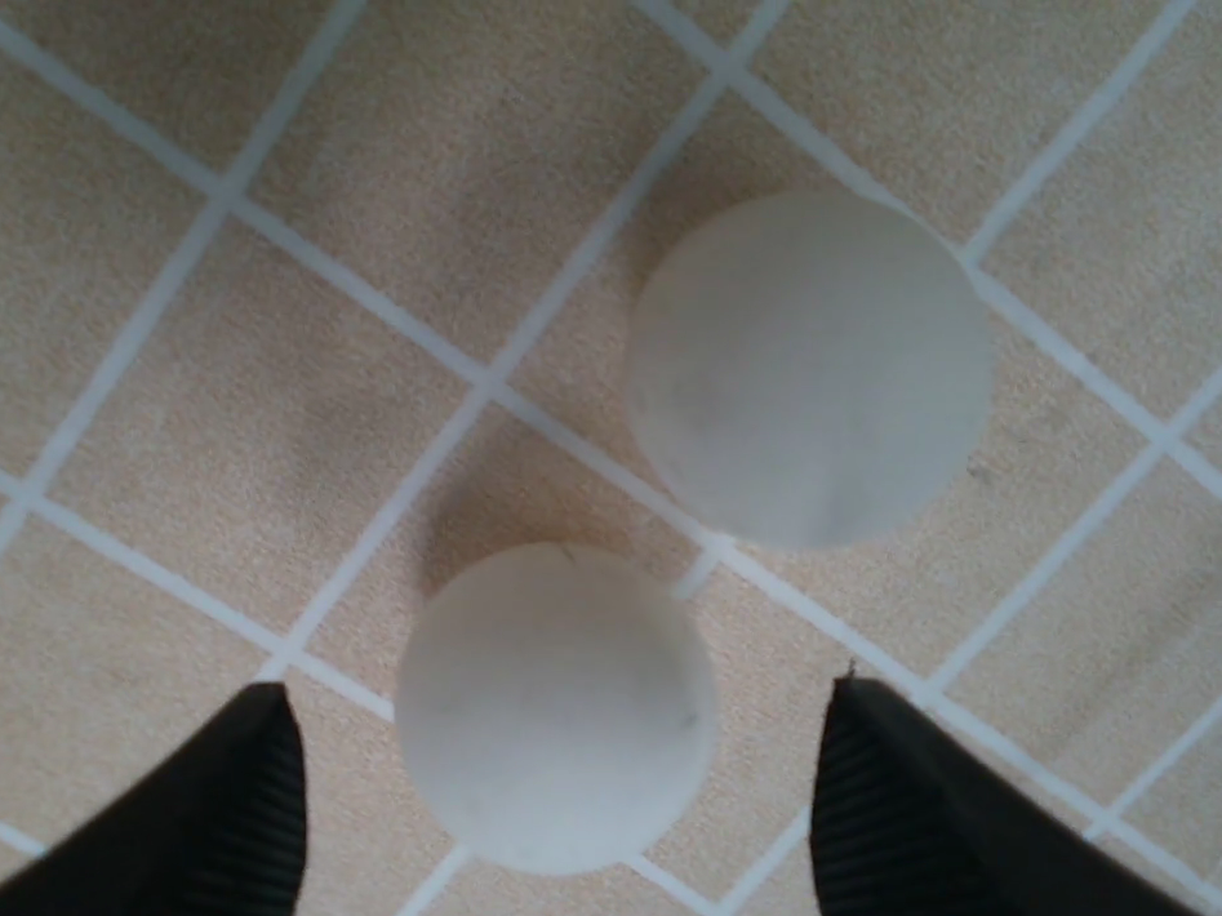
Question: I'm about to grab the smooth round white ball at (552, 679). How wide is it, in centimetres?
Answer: roughly 4 centimetres

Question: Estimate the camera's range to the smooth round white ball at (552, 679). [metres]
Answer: About 0.13 metres.

